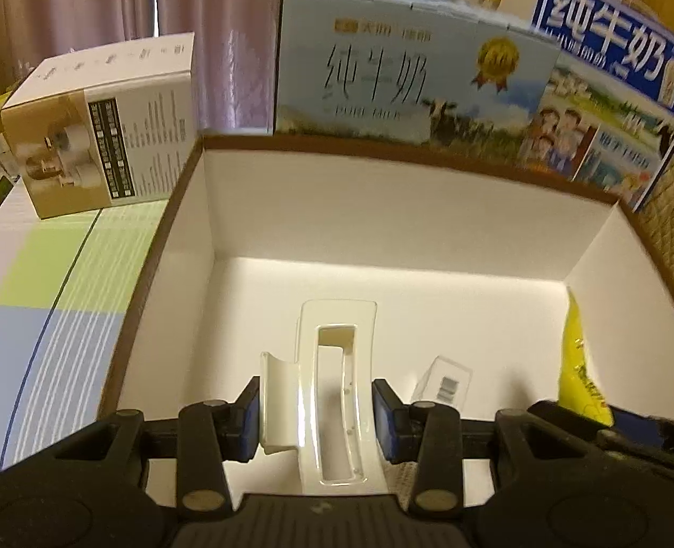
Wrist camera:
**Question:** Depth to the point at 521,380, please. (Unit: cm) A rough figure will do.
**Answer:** 28 cm

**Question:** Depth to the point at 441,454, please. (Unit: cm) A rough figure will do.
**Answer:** 8 cm

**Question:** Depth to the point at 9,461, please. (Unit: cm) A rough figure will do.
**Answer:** 18 cm

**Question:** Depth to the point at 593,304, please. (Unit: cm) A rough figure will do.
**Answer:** 31 cm

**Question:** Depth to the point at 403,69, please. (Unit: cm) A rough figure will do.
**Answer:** 31 cm

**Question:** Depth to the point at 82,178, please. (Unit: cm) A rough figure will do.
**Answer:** 31 cm

